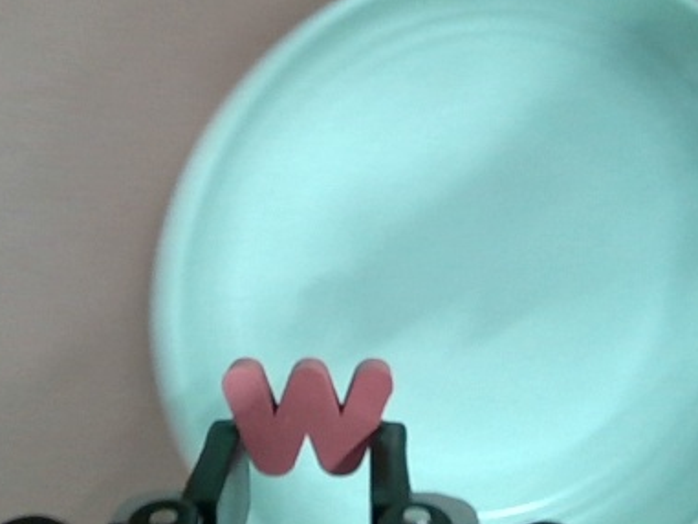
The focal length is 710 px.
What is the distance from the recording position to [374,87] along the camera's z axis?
200 mm

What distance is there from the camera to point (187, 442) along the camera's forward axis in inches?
7.82

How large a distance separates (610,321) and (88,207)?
0.165 m

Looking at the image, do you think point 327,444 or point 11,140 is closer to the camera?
point 327,444

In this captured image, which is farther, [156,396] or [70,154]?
[156,396]

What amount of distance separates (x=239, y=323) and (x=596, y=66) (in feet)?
0.426

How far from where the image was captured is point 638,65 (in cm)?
20.4

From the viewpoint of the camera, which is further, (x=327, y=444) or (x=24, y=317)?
(x=24, y=317)

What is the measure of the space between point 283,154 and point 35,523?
11.4 centimetres

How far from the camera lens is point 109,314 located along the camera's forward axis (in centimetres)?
21.1

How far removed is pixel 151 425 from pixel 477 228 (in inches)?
4.59

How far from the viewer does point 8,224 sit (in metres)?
0.201

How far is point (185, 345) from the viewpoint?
0.196 metres

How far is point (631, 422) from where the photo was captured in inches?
9.40

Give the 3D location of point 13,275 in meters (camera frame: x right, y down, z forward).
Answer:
(-0.096, 0.004, 0.204)

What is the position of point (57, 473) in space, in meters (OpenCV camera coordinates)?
(-0.088, 0.064, 0.221)

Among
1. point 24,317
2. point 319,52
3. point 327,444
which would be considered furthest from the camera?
point 24,317

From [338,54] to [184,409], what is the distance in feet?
0.347

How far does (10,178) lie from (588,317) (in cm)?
17.9

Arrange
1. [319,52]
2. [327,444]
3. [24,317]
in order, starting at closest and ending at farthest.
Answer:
[327,444] < [319,52] < [24,317]

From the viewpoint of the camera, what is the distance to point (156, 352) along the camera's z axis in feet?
0.709

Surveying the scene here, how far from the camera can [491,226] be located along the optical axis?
0.711ft

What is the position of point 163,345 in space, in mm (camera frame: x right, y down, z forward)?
(-49, 22, 190)
